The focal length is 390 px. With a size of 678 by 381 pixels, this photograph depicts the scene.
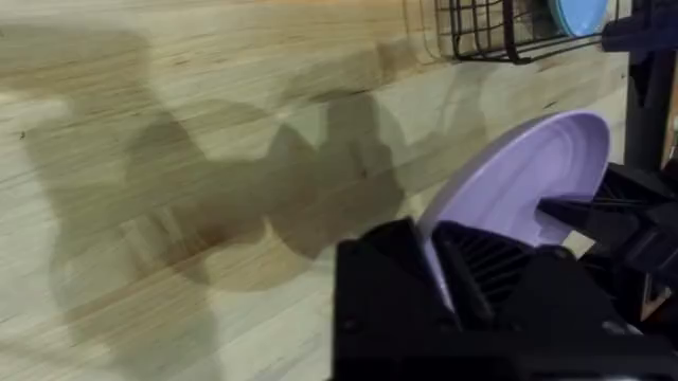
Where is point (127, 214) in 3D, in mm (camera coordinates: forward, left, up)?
(283, 153, -15)

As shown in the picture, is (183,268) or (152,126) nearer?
(152,126)

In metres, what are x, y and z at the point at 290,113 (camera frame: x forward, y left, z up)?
(0.351, 0.041, 0.073)

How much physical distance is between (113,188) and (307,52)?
0.651ft

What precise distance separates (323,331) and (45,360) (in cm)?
24.1

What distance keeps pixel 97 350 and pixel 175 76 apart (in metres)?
0.211

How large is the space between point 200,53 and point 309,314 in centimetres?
26.6

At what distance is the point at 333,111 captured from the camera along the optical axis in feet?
1.242

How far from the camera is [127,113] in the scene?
0.273m

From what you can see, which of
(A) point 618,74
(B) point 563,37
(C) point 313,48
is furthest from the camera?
(A) point 618,74

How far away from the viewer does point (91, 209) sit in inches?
10.57

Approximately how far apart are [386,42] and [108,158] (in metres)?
0.286

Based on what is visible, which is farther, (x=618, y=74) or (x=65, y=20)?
(x=618, y=74)

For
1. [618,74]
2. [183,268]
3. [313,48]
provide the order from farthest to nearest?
1. [618,74]
2. [313,48]
3. [183,268]

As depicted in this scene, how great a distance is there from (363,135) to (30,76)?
0.276 metres

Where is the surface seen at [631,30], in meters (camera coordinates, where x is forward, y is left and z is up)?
(0.683, -0.524, 0.291)

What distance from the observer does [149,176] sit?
28.8 centimetres

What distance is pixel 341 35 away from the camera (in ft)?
1.219

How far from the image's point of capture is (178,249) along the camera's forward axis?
1.013 ft

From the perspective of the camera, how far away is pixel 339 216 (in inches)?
15.87

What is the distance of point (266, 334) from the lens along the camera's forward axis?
37.1 cm

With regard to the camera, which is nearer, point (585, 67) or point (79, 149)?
point (79, 149)

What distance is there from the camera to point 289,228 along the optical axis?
1.210 ft
